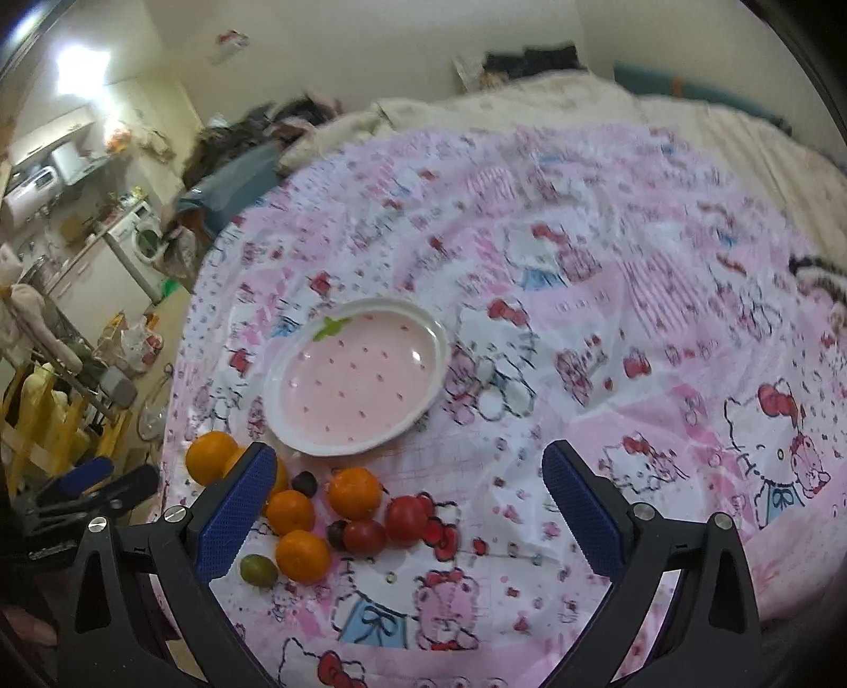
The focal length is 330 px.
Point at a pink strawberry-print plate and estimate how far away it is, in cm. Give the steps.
Position in the image: (363, 371)
Edges: (269, 423), (445, 330)
Size in the image = √((445 − 269)² + (423 − 330)²) = 199 px
Real size ≈ 19.7 cm
Depth = focal length × real size ÷ size in the image = 330 × 19.7 ÷ 199 = 32.7 cm
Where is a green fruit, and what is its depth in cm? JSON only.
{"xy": [257, 569], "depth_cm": 19.9}
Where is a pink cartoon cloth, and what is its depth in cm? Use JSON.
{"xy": [619, 302], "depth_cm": 27.7}
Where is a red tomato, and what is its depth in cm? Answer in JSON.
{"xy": [404, 514], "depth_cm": 21.2}
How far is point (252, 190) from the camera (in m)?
0.621
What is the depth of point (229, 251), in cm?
50.9
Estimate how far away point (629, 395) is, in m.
0.234
